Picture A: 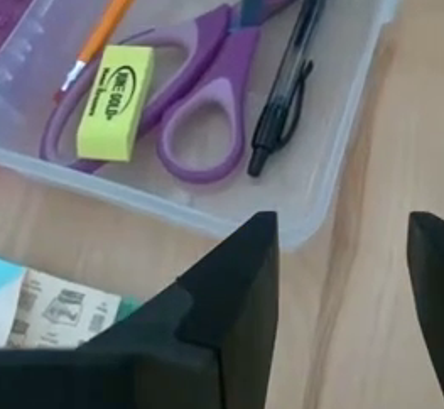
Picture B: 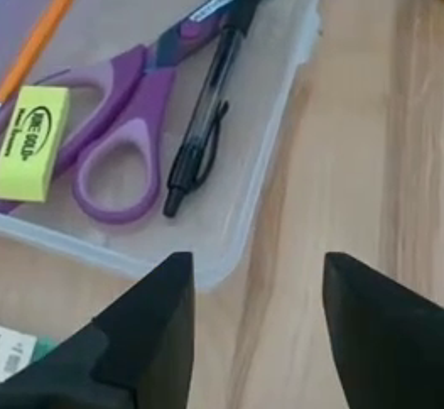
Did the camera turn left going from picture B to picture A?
Yes.

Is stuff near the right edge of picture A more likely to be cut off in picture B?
No.

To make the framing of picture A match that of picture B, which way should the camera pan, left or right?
Right.

